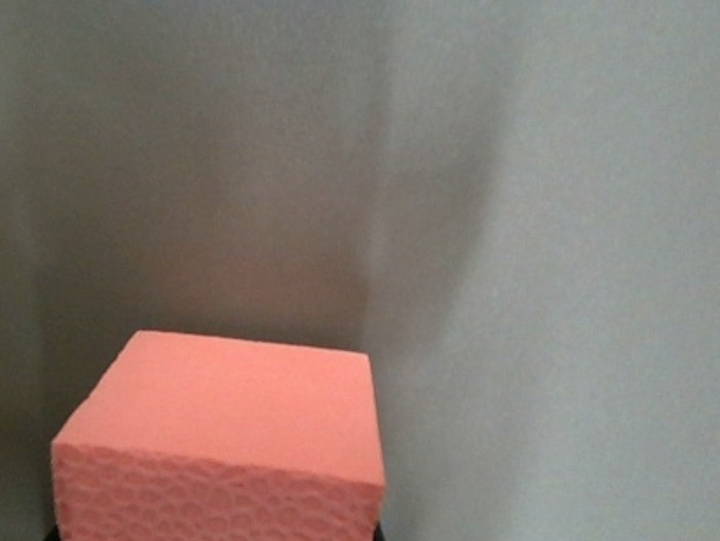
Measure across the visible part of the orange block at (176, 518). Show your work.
True span ≈ 5.7 cm
Edges: (58, 518), (376, 518)
Span in the image = 376 - 58 = 318 px
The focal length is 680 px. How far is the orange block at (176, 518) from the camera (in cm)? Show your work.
Depth = focal length * true span / span in the image = 680 * 5.7 / 318 = 12.2 cm
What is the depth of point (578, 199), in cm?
16.6
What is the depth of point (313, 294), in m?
0.178
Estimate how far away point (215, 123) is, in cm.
16.5
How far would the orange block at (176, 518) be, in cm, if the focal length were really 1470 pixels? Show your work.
Depth = focal length * true span / span in the image = 1470 * 5.7 / 318 = 26.3 cm
